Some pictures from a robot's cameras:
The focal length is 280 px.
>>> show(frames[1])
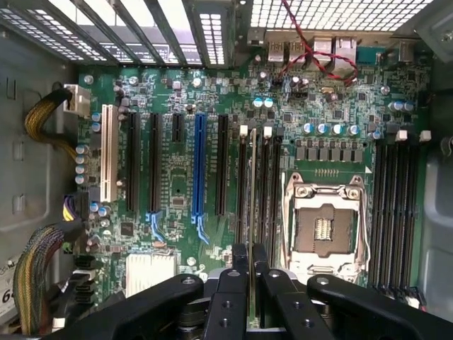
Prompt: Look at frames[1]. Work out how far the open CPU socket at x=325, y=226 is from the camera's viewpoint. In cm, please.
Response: 25.4

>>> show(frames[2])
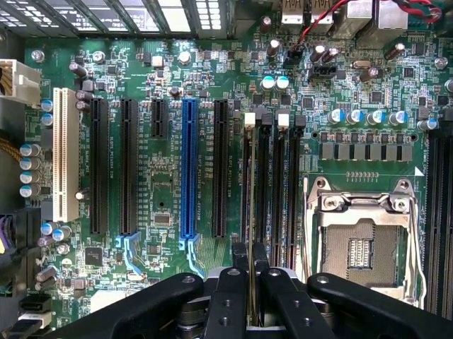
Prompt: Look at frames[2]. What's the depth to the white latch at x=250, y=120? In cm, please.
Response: 16.8

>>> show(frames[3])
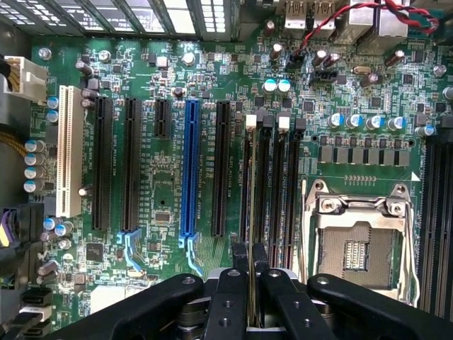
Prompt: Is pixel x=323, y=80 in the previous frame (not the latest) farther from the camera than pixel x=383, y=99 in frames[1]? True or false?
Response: false

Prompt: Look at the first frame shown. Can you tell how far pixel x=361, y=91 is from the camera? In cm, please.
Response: 25.0

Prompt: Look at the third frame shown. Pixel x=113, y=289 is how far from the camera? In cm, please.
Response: 19.3

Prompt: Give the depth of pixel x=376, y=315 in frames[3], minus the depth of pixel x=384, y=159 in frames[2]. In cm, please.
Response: -9.8

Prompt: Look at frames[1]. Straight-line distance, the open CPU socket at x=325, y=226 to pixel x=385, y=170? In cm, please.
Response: 7.4

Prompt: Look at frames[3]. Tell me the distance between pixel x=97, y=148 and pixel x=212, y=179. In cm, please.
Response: 8.0

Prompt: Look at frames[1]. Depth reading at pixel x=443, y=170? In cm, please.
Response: 23.8

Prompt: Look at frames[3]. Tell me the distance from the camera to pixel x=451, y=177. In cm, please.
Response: 18.7

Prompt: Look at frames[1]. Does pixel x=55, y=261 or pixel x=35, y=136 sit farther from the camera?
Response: pixel x=55, y=261

